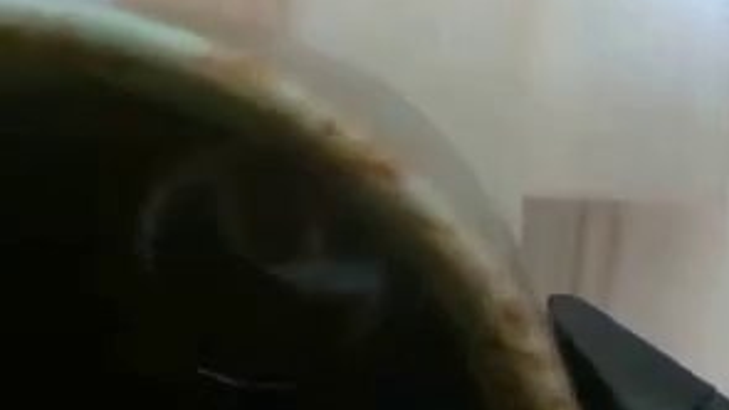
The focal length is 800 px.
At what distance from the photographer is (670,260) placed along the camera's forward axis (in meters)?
0.171

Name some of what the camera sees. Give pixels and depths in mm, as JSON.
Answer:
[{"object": "olive-tan mug", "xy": [119, 309], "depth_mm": 166}]

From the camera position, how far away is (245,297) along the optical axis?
0.571 ft

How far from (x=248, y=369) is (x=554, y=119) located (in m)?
0.084

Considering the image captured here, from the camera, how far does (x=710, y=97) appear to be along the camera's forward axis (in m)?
0.164

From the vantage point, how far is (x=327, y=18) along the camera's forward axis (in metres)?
0.170

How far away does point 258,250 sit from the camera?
17.1cm

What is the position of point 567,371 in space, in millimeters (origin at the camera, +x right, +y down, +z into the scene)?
(21, 17, 82)

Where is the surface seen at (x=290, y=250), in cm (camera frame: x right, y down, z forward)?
(-1.5, 1.0, 17.1)

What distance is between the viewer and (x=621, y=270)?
0.172m

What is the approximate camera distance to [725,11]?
0.161 metres

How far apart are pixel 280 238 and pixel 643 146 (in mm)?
79

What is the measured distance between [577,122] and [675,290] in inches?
1.70

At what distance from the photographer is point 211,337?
174 millimetres

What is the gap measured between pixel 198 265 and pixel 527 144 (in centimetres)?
7.4
